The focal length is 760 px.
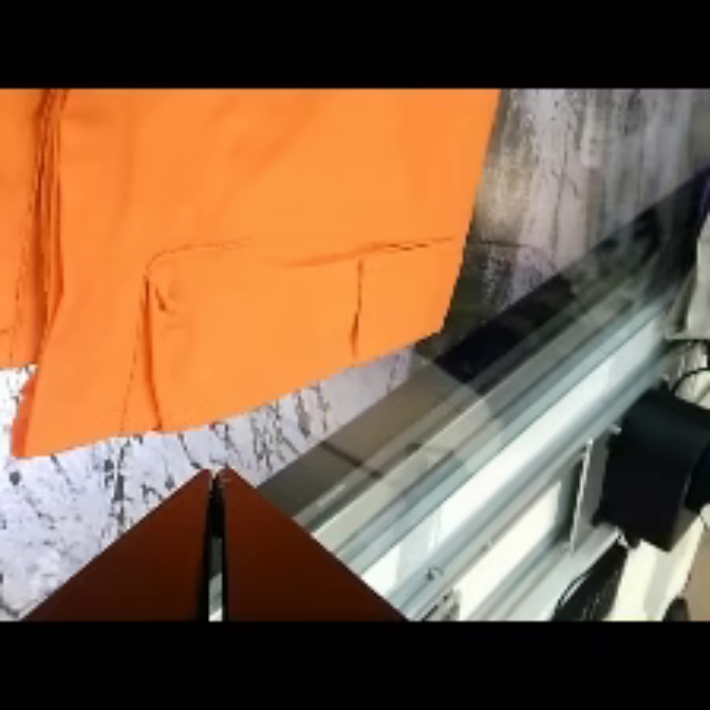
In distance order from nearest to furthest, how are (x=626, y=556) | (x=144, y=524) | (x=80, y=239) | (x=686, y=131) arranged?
1. (x=144, y=524)
2. (x=80, y=239)
3. (x=686, y=131)
4. (x=626, y=556)

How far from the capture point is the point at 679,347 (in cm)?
75.1

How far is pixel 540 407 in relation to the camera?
0.608 metres

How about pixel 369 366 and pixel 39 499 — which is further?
pixel 369 366

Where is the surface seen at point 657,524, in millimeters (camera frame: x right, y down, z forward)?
(301, 145, 697)

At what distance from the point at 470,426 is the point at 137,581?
0.459 m

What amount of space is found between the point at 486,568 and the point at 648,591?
497 millimetres

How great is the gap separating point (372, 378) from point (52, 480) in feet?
0.645

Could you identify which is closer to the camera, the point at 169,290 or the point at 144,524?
the point at 144,524

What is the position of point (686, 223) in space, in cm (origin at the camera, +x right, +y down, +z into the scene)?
(31.2, -12.5, 66.5)

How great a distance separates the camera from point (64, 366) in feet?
0.936

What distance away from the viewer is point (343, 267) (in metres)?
0.376

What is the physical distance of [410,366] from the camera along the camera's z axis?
0.476 m

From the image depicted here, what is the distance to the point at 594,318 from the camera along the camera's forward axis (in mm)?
624

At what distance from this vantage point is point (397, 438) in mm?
493

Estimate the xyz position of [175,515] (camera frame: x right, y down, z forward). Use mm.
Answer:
(-27, 26, 134)

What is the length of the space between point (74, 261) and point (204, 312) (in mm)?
68

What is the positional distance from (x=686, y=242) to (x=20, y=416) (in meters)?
0.601

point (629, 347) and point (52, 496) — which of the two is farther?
point (629, 347)

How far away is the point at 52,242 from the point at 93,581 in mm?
181

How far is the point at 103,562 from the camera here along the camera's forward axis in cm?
11.4

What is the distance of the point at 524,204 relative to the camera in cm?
49.4

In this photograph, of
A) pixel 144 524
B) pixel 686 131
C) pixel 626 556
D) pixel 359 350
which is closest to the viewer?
pixel 144 524
